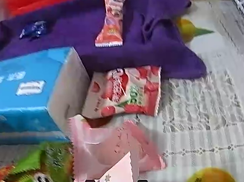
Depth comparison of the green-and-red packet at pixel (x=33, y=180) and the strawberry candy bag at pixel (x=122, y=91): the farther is the strawberry candy bag.
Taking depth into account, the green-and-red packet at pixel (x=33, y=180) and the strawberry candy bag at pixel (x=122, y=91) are 12 centimetres apart.
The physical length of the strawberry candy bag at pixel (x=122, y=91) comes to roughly 7 centimetres.
